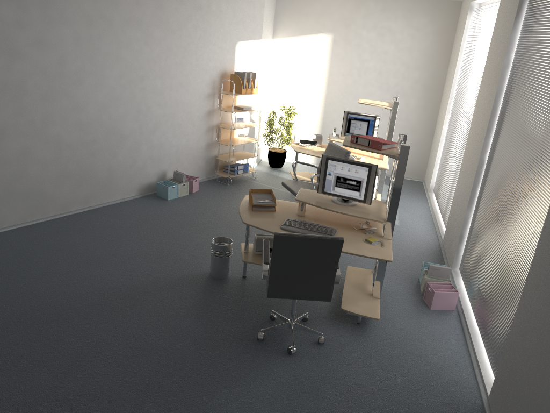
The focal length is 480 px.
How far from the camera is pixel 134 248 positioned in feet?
16.8

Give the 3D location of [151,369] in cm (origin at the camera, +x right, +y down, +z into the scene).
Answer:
(-89, 116, 341)

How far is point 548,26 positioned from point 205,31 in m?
4.42

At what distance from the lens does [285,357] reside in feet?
12.0

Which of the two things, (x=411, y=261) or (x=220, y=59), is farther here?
(x=220, y=59)

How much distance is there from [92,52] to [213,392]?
4083 mm

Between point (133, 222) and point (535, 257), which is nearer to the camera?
point (535, 257)

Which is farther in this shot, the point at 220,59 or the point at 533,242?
the point at 220,59

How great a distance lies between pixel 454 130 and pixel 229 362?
4.88 metres

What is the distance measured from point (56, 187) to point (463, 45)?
5.91 meters

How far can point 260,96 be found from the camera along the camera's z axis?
8112mm

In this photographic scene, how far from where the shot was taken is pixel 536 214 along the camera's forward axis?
3248 mm

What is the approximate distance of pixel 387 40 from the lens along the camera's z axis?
792cm

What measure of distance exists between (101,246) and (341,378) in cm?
295

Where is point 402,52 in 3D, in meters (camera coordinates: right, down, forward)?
(2.12, -2.56, 7.93)

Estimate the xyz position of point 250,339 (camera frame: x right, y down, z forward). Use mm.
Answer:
(-197, 1068, 3843)

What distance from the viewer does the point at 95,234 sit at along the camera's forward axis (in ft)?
17.5

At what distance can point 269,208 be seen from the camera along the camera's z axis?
450cm

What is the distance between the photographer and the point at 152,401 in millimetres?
3127

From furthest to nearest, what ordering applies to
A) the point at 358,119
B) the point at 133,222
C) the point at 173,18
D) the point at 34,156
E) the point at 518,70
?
the point at 358,119 > the point at 173,18 > the point at 133,222 > the point at 34,156 > the point at 518,70

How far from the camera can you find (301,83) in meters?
8.45

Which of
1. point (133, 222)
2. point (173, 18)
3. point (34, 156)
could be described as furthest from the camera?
point (173, 18)

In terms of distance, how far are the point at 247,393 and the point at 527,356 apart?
1.79 metres
